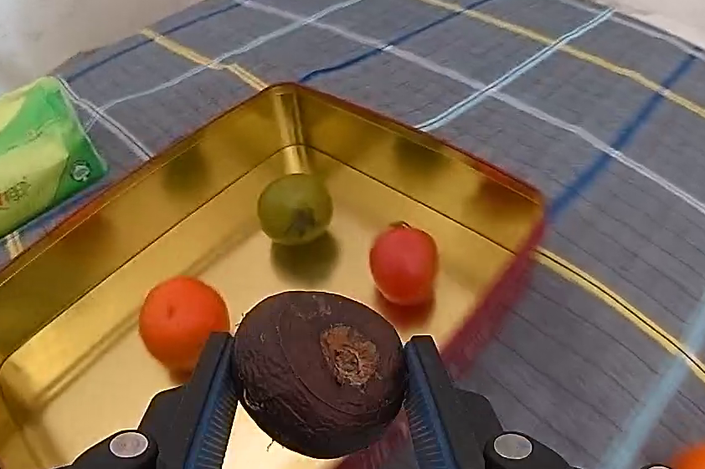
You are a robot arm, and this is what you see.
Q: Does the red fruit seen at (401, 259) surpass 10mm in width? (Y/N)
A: Y
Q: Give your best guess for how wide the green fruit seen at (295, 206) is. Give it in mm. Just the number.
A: 37
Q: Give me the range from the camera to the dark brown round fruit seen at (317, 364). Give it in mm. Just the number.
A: 103
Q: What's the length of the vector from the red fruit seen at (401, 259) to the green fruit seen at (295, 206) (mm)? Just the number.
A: 58
